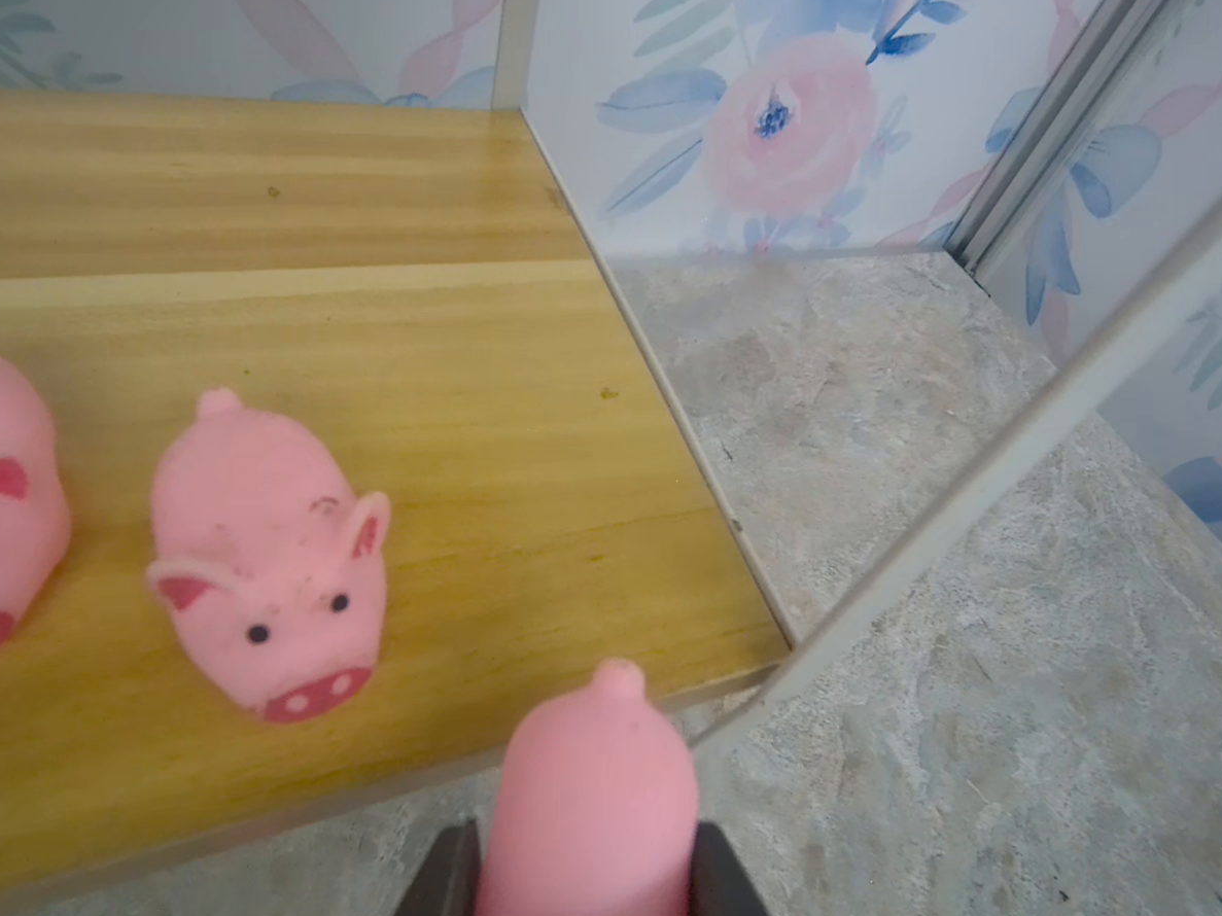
The real-world width of the shelved pigs at x=267, y=559 is close to 44 mm.
The slanted white frame bar at x=1104, y=374 is at a depth of 76 mm.
Between the shelved pigs at x=267, y=559 and the pink pig at x=594, y=772, the distance is 54 mm.
